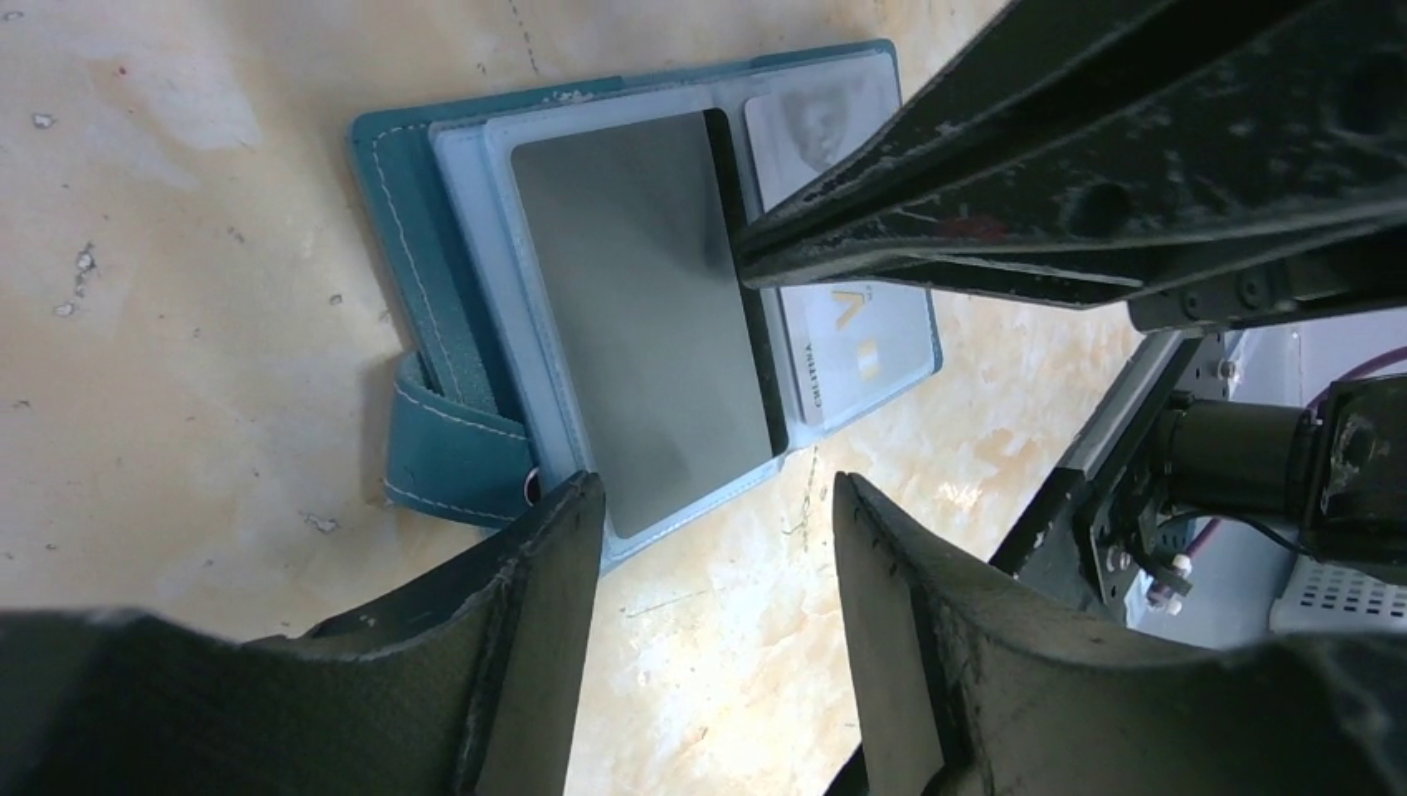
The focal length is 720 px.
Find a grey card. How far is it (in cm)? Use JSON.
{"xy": [618, 186], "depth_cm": 14.8}
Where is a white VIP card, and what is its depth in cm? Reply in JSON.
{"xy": [856, 322], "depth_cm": 19.9}
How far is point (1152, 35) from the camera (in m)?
0.088
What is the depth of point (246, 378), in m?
0.118
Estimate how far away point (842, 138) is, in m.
0.186
